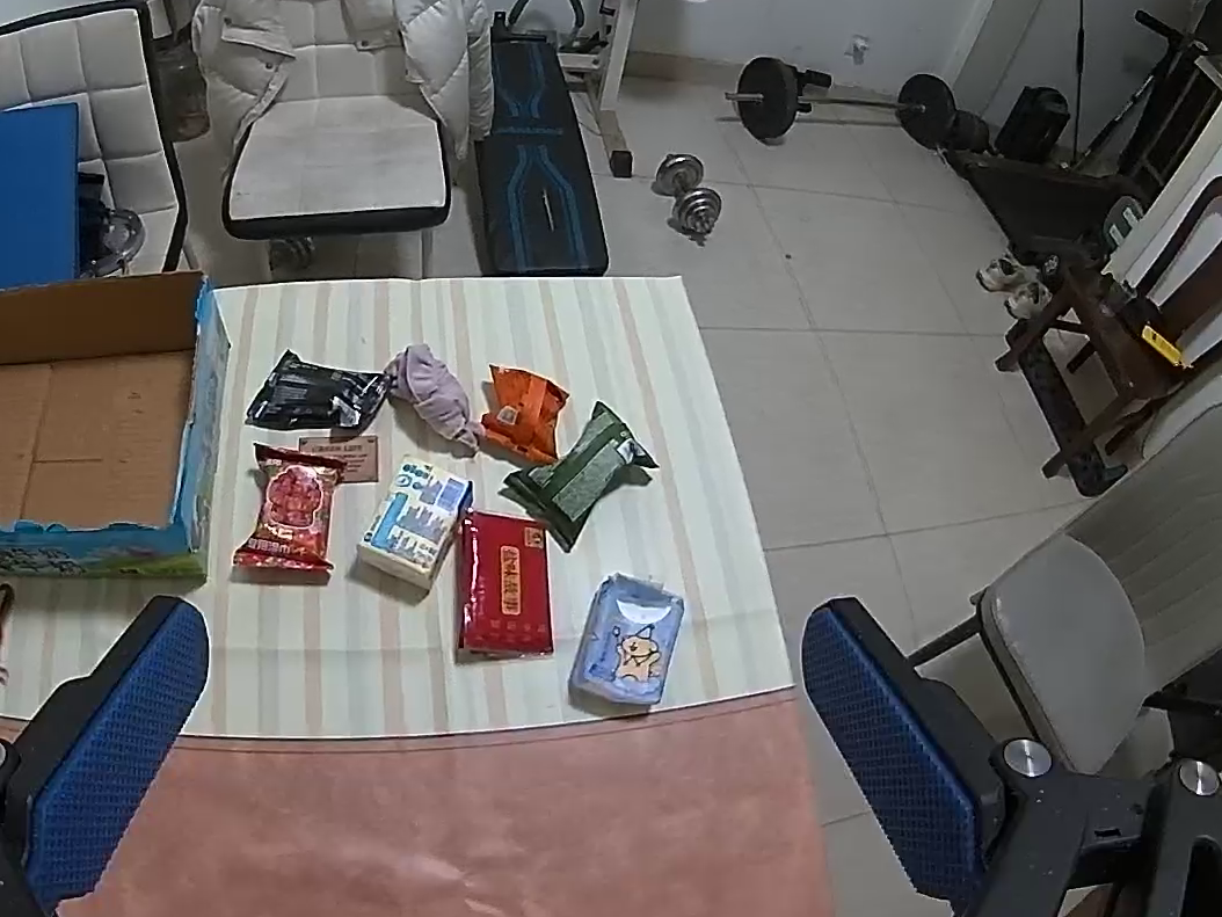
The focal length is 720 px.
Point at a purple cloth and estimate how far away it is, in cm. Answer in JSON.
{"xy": [436, 394], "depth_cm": 63.8}
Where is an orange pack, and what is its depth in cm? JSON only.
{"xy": [525, 408], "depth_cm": 63.7}
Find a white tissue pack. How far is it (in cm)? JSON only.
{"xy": [415, 528], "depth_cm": 56.5}
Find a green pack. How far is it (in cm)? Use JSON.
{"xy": [581, 472], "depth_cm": 61.6}
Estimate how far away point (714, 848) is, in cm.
47.4
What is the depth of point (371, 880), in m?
0.442
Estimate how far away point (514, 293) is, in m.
0.768
